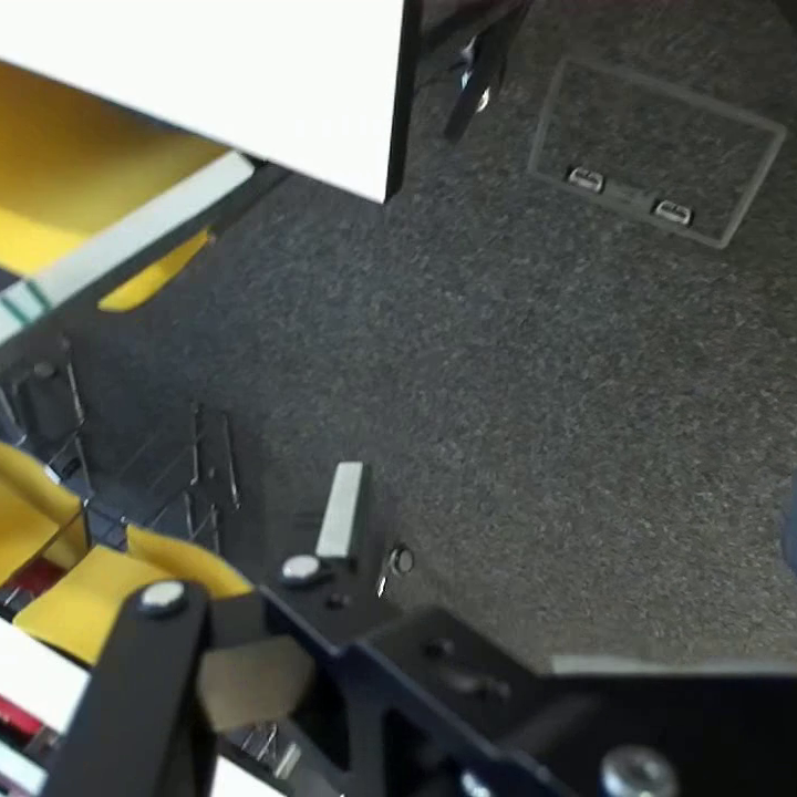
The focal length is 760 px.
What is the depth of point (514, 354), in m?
1.539
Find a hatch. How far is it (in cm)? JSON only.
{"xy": [655, 149], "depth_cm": 115.6}
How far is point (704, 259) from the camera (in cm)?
123.1
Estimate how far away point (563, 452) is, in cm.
165.1
